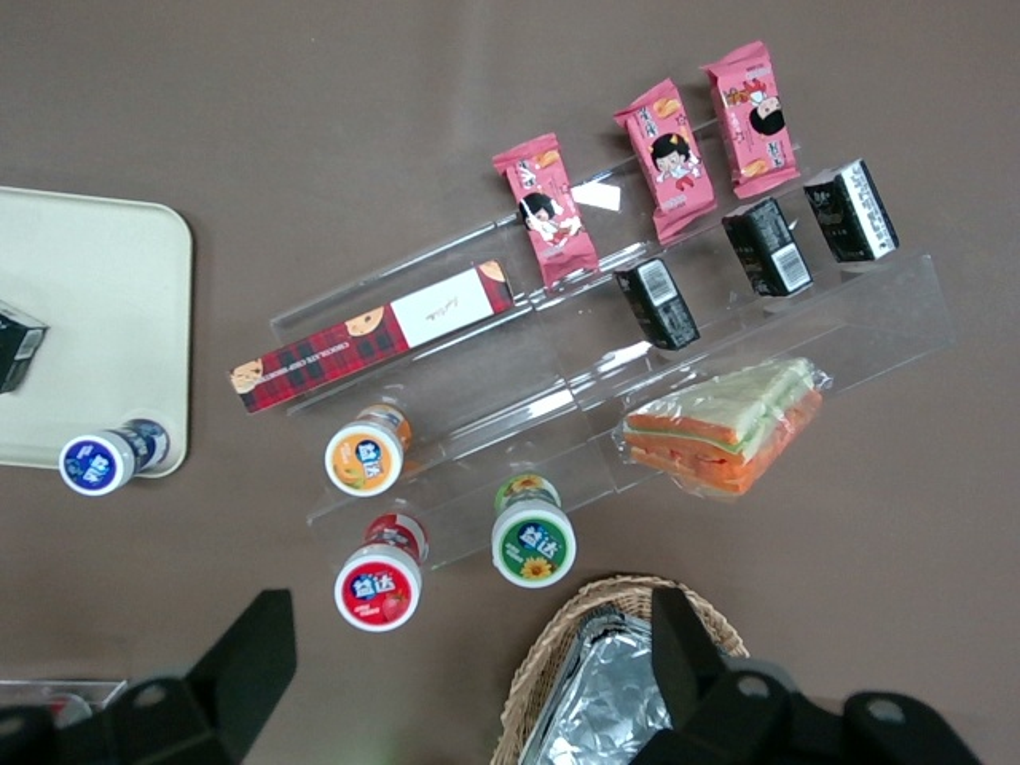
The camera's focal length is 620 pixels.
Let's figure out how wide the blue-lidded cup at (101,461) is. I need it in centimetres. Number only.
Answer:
5.1
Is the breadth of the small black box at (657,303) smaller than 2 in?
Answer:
Yep.
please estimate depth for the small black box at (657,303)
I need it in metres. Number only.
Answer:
0.466
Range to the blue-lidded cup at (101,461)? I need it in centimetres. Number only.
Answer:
53.1
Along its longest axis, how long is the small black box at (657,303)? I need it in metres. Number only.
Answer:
0.070
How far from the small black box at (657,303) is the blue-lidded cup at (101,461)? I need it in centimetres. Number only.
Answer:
49.1
